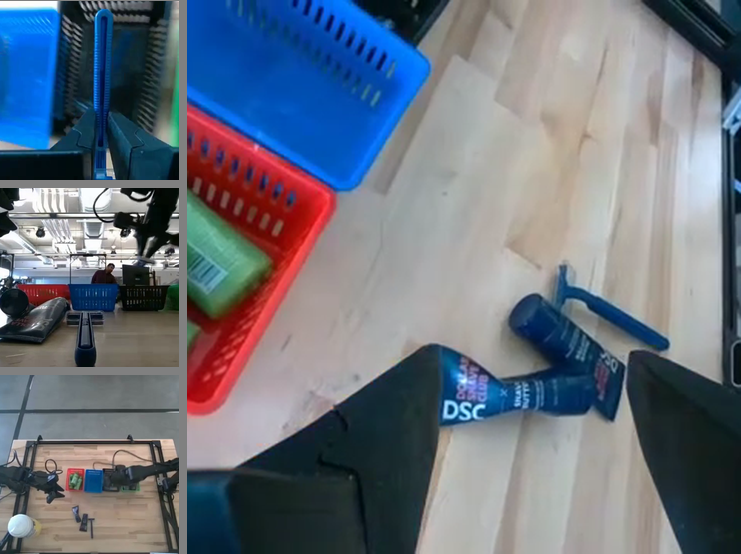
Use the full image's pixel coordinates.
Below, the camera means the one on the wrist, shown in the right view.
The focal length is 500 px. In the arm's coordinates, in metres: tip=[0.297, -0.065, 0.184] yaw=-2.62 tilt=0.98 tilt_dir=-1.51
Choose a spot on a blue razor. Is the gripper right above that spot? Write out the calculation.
Blue razor: at (610, 314)
Spot straight below the gripper: (315, 464)
Offset right in the image ≈ 0.192 m
Offset up in the image ≈ 0.118 m
Image right, in the arm's axes = (cos(yaw), sin(yaw)) = (cos(-2.62), sin(-2.62)) = (-0.867, -0.498)
Image up, in the arm's axes = (-sin(yaw), cos(yaw)) = (0.498, -0.867)
Move = offset right · image right + offset up · image up = 0.192 · (-0.867, -0.498) + 0.118 · (0.498, -0.867) = (-0.108, -0.198) m
Target = tip + move = (0.297, -0.065) + (-0.108, -0.198) = (0.189, -0.263) m
Distance to move = √((-0.108)² + (-0.198)²) = 0.226 m
Lined up (within 0.02 m)? 0.226 ≥ 0.02, so no
